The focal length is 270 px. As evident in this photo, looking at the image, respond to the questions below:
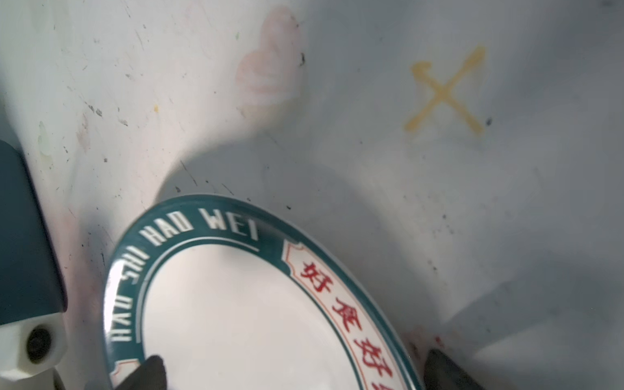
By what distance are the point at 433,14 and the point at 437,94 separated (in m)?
0.02

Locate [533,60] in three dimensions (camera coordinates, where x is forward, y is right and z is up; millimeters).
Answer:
(75, 55, 31)

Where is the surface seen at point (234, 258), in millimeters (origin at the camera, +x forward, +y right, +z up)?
(125, -37, -28)

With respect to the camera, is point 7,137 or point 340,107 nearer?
point 340,107

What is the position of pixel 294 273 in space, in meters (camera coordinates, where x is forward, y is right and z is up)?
(0.109, -0.008, -0.030)

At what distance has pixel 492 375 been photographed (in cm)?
8.6

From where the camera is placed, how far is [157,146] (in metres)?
0.16

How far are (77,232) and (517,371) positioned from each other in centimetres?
33.5

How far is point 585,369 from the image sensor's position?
0.08m

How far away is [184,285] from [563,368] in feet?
0.50

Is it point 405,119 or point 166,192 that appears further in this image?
point 166,192

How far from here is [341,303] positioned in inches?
3.88

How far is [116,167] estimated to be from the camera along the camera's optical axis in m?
0.19

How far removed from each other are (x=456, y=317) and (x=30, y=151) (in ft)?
1.40

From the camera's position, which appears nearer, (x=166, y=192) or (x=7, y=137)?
(x=166, y=192)

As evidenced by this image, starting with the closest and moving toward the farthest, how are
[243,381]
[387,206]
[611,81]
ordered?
[611,81], [387,206], [243,381]

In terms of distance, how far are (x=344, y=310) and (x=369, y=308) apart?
0.036 feet

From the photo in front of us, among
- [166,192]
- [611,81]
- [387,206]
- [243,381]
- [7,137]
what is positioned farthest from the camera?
[7,137]

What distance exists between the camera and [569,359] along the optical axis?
0.254 ft

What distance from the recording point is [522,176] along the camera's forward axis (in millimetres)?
78

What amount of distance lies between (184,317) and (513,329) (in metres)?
0.15

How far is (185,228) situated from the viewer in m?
0.13

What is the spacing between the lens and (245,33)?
0.386 ft
